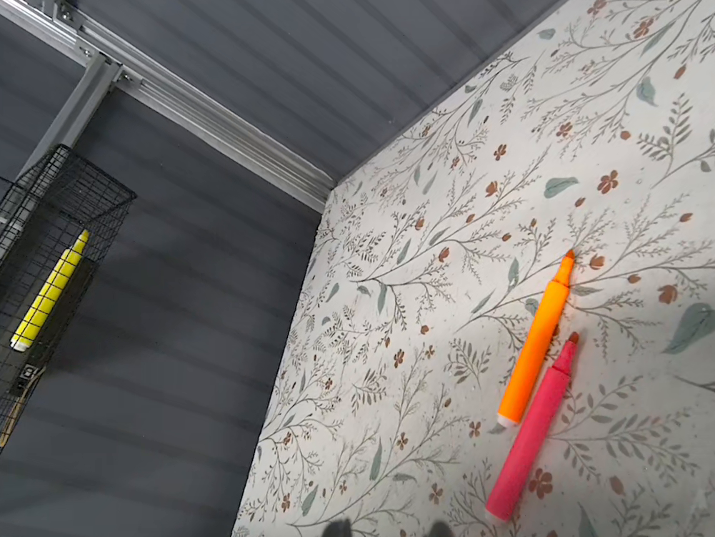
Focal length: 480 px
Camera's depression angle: 25 degrees
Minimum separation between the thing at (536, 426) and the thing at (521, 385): 1.3 centimeters
